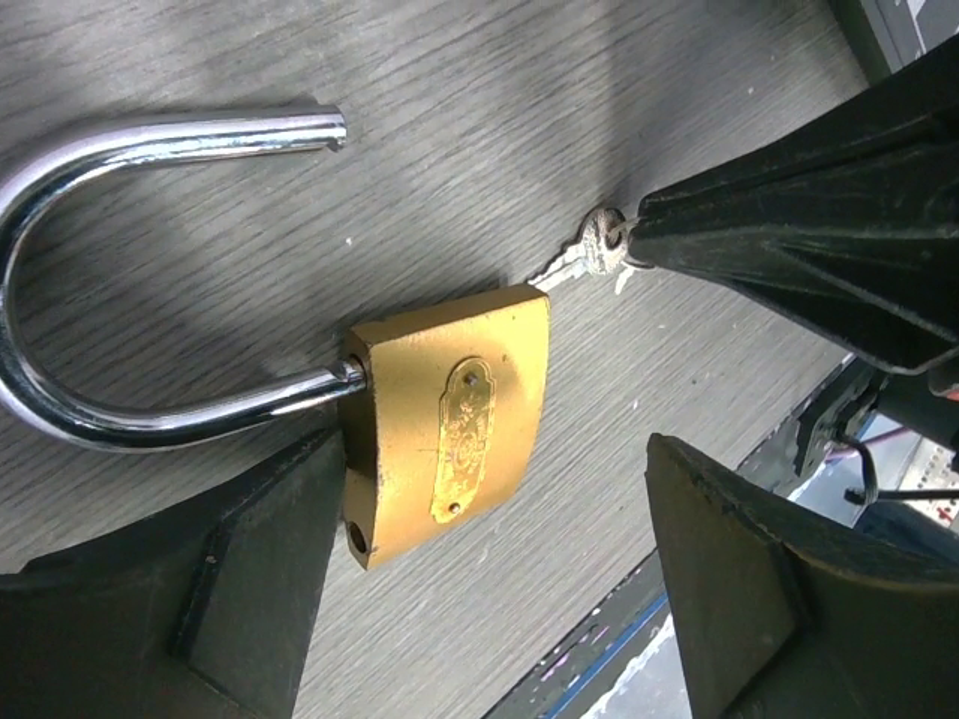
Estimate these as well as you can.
L/R of the chrome shackle @ (152, 143) w.r.t. gripper	left
lateral move to align with the silver key @ (594, 255)	right by 2.9 cm
lens-to-silver key @ (594, 255) distance	18.1 cm
side offset from the fingertips to the brass padlock @ (439, 423)	left by 1.1 cm
